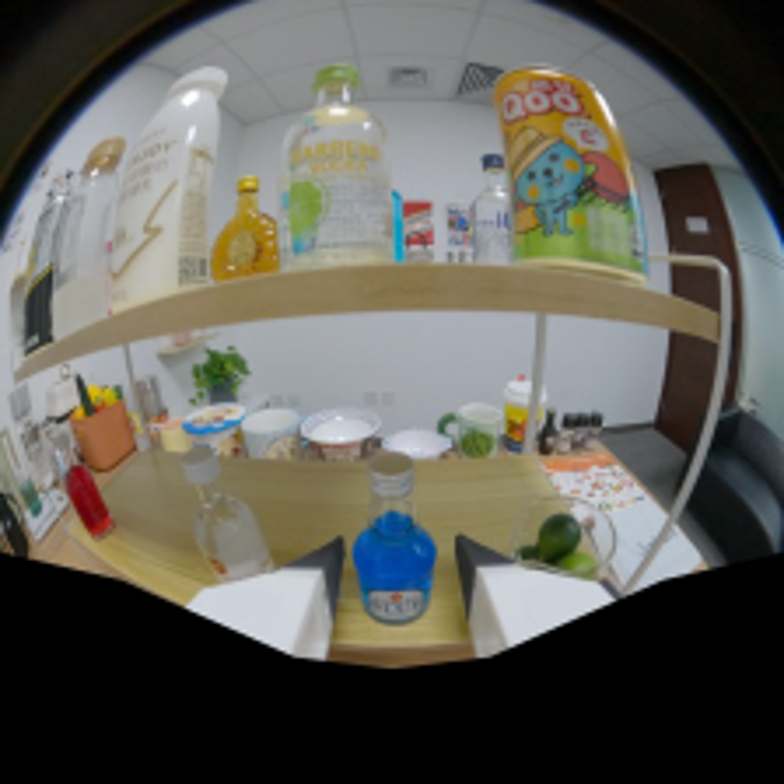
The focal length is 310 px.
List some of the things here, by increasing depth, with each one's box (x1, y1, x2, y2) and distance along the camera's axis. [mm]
1. clear glass bottle: [280, 63, 392, 270], 70 mm
2. green lime: [553, 553, 598, 578], 112 mm
3. blue liquid bottle: [354, 452, 438, 623], 119 mm
4. clear glass bottle: [182, 444, 273, 581], 123 mm
5. clear glass bowl: [511, 494, 616, 584], 124 mm
6. green lime: [536, 514, 581, 564], 130 mm
7. clear glass bottle: [472, 154, 511, 266], 162 mm
8. clear glass bottle: [210, 175, 280, 280], 178 mm
9. green and white mug: [438, 402, 504, 458], 541 mm
10. white bowl: [301, 406, 382, 462], 544 mm
11. white plastic bottle: [504, 374, 546, 452], 550 mm
12. white bowl: [382, 430, 452, 458], 582 mm
13. green potted plant: [189, 346, 252, 406], 1228 mm

